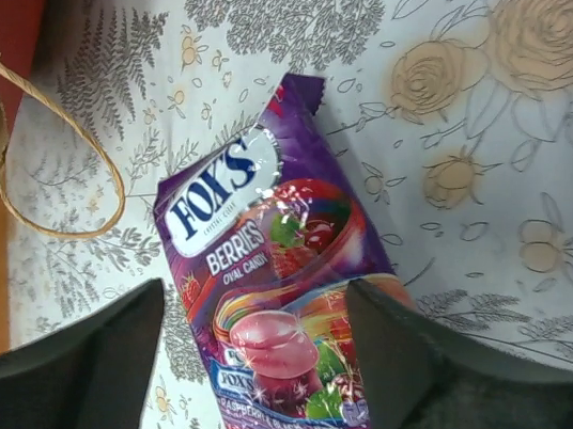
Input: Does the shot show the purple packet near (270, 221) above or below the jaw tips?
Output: above
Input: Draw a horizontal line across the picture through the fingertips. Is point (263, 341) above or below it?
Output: below
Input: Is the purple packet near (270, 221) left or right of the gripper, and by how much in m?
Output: right: 0.006 m
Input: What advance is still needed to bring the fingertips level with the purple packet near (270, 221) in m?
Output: approx. 0.032 m
